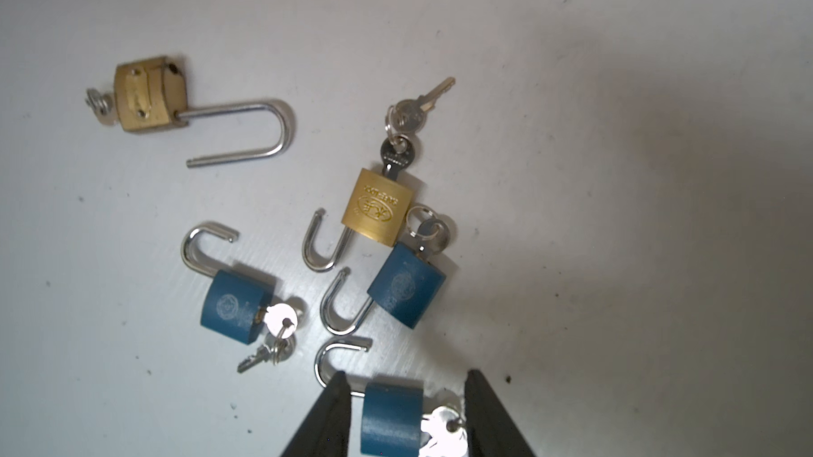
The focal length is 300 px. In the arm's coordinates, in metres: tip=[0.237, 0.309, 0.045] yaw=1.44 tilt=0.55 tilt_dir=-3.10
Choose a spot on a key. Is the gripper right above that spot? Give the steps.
Key: at (413, 109)
Where the gripper would land: (414, 344)
Error right in the image ≈ 0.001 m
Error up in the image ≈ 0.097 m
Image right, in the arm's axes = (cos(yaw), sin(yaw)) = (cos(1.44), sin(1.44)) = (0.130, 0.991)
Image up, in the arm's axes = (-sin(yaw), cos(yaw)) = (-0.991, 0.130)
Move = error right * image right + error up * image up = 0.001 * (0.130, 0.991) + 0.097 * (-0.991, 0.130) = (-0.096, 0.014) m
New position = tip + move = (0.237, 0.309) + (-0.096, 0.014) = (0.141, 0.323) m
Length of the move = sqrt((-0.096)^2 + 0.014^2) = 0.097 m
Lined up (within 0.02 m)? 0.097 >= 0.02, so no
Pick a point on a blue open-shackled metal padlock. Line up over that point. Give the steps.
Blue open-shackled metal padlock: at (404, 286)
Where the gripper would land: (414, 344)
Error right in the image ≈ -0.002 m
Error up in the image ≈ 0.025 m
Image right, in the arm's axes = (cos(yaw), sin(yaw)) = (cos(1.44), sin(1.44)) = (0.130, 0.991)
Image up, in the arm's axes = (-sin(yaw), cos(yaw)) = (-0.991, 0.130)
Move = error right * image right + error up * image up = -0.002 * (0.130, 0.991) + 0.025 * (-0.991, 0.130) = (-0.025, 0.001) m
New position = tip + move = (0.237, 0.309) + (-0.025, 0.001) = (0.212, 0.310) m
Length of the move = sqrt((-0.025)^2 + 0.001^2) = 0.025 m
Lined up before the move (within 0.02 m)? 0.025 >= 0.02, so no
